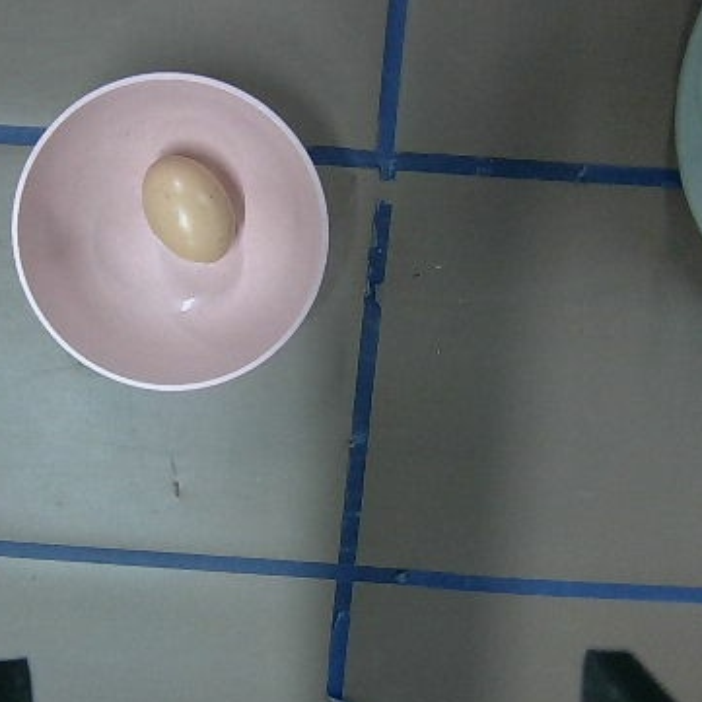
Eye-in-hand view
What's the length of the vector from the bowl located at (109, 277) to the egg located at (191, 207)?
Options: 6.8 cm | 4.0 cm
6.8 cm
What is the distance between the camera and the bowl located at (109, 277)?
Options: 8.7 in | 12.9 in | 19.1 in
19.1 in
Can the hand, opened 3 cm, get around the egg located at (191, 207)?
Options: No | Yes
No
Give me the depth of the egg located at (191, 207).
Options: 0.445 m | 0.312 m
0.445 m
